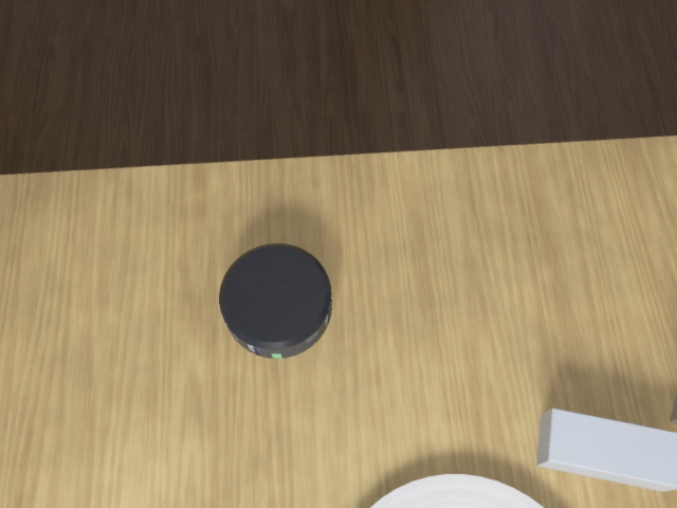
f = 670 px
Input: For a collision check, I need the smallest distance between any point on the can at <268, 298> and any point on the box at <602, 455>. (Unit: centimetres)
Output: 17 cm
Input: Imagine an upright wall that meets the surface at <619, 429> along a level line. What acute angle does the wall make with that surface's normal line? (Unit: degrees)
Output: 0°
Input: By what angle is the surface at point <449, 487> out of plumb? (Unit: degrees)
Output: 62°
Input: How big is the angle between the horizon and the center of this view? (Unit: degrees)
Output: 67°
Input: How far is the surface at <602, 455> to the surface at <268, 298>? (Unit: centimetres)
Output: 26 cm
